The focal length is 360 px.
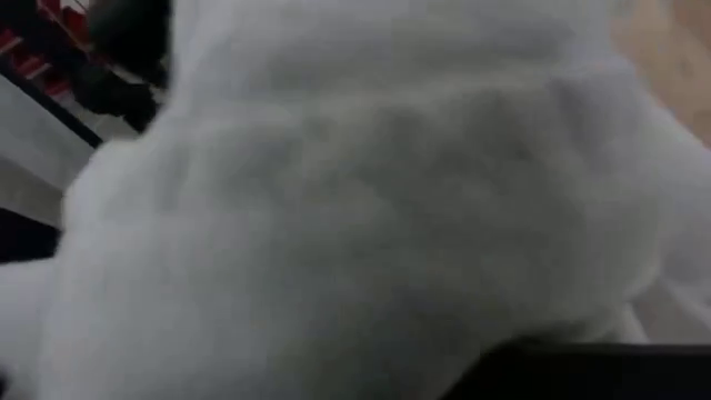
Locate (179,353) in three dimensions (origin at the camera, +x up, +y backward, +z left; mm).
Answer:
(-15, -35, 17)

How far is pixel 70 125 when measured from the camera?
202.6 cm

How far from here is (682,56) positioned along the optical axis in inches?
12.95

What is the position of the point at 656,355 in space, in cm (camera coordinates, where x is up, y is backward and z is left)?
(-1.5, -3.4, -2.9)

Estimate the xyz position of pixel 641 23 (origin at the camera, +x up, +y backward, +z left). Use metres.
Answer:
(0.187, -0.373, -0.296)

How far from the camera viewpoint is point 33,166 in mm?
1773

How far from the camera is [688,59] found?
32.4 centimetres

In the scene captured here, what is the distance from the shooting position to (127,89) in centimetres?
63.0

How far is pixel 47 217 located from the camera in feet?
5.861

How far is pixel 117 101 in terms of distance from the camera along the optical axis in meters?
0.624

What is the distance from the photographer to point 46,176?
5.940 ft

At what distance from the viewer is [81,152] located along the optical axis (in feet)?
6.745
